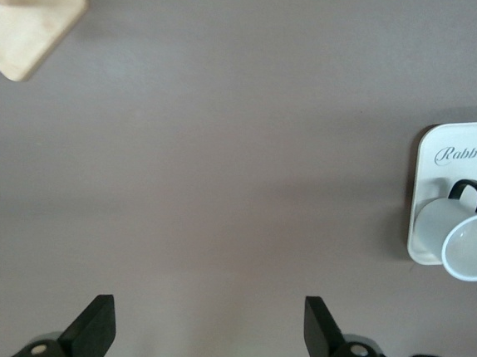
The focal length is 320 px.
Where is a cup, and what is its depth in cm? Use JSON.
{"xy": [453, 230], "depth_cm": 41.2}
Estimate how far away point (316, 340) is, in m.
0.128
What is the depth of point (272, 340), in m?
0.581
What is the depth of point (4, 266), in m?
0.558
